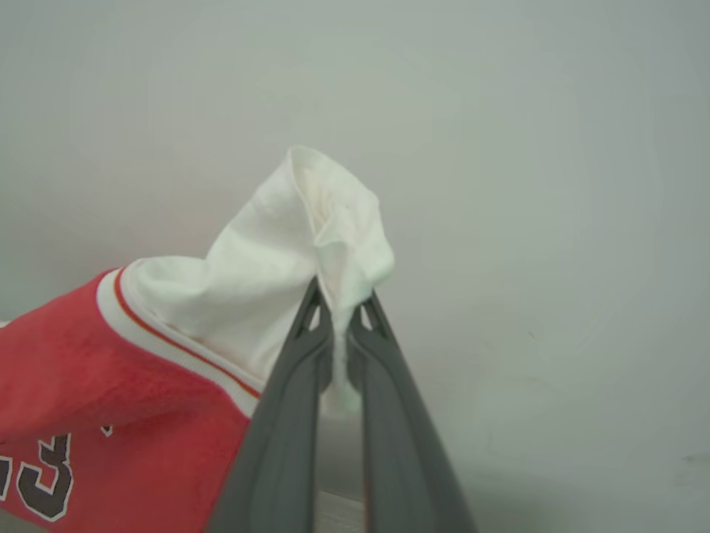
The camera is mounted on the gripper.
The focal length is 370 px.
Out of the spot at pixel <481, 157> and the spot at pixel <543, 422>, which one is the farther away?
Answer:
the spot at pixel <543, 422>
depth of the spot at pixel <120, 106>
(in inches) No need to be exact.
Answer:
10 in
What is the distance between the spot at pixel <586, 500> and the spot at pixel <519, 273>, measured point to point in inches? No need to be exact.
Answer:
9 in
What's the z-distance of the spot at pixel <519, 273> from the camera in inches? No need to be exact.
Answer:
11 in
Of the spot at pixel <586, 500> and the spot at pixel <364, 73>, which sits deeper in the scene?
Answer:
the spot at pixel <586, 500>
